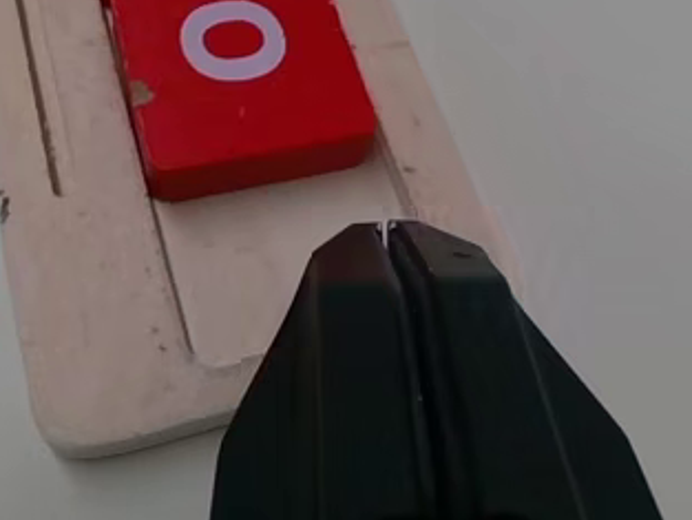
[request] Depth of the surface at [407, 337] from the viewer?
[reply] 3.0 inches
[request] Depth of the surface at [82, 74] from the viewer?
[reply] 4.6 inches
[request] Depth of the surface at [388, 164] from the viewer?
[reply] 4.8 inches
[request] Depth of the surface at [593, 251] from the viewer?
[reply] 5.2 inches
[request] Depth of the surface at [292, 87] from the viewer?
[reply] 4.6 inches
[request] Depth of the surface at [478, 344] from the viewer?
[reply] 2.9 inches
